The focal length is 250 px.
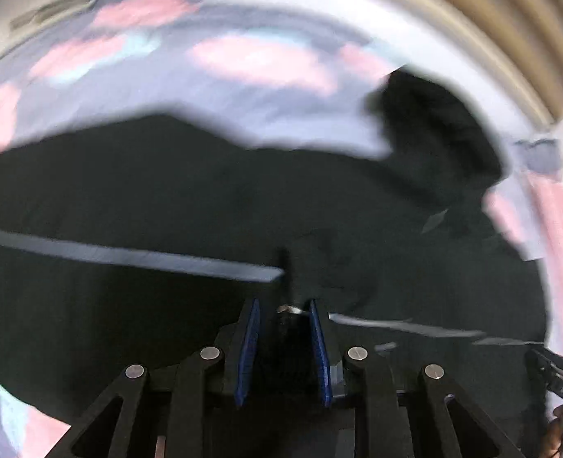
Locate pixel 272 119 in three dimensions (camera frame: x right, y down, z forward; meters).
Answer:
(-0.009, -0.110, 0.237)

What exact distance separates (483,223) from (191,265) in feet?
1.167

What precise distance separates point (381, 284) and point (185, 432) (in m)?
0.174

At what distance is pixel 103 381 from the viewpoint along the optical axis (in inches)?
3.67

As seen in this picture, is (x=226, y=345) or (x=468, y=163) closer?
(x=226, y=345)

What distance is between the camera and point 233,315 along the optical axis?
138 millimetres

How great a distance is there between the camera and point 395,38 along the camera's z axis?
20.44 inches

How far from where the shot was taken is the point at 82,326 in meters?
0.108

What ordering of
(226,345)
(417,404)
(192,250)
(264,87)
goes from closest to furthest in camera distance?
(417,404) < (226,345) < (192,250) < (264,87)

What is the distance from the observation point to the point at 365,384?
6.4cm

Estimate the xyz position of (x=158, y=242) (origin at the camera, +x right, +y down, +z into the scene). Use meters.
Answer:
(-0.084, 0.009, 0.157)

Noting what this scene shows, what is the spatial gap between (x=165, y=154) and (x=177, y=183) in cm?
3.2

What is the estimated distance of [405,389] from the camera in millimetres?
63

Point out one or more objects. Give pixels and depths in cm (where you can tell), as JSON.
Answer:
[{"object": "slatted wooden headboard", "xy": [496, 20]}, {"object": "black hooded jacket", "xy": [169, 188], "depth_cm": 18.1}]

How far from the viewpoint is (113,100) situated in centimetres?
19.2

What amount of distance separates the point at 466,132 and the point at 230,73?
1.220ft

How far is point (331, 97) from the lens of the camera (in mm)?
310

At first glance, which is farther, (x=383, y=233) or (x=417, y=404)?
(x=383, y=233)
